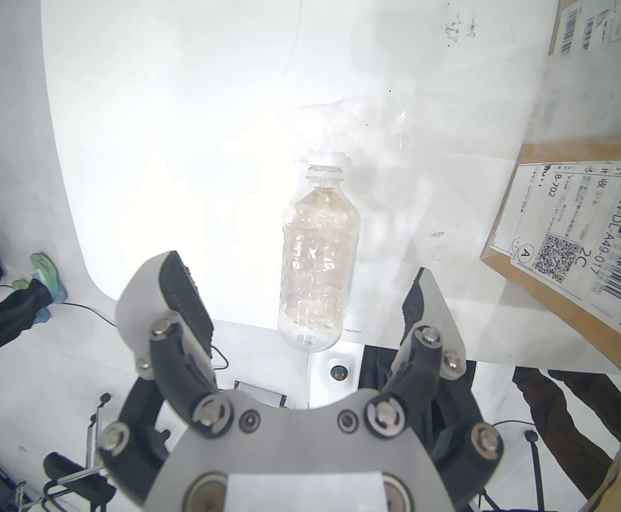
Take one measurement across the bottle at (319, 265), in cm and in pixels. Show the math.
Real size ≈ 17.5 cm
Endpoints: (315, 351), (325, 153)
Size in the image = √((325 − 315)² + (351 − 153)²) = 198 px
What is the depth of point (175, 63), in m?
0.202
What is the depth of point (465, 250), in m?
0.227
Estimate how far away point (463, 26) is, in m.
0.162
